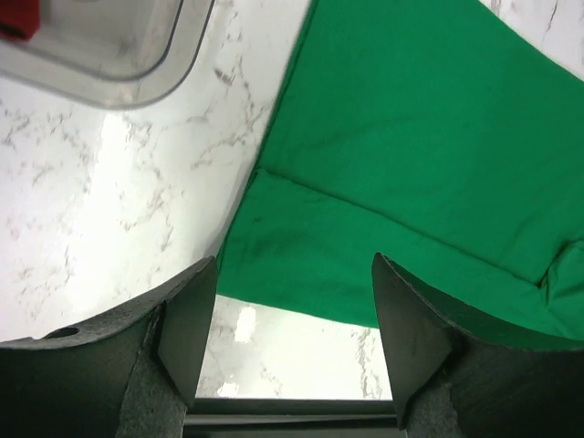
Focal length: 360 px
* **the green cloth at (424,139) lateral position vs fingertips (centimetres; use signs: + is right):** +12.4
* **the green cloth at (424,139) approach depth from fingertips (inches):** 7.7
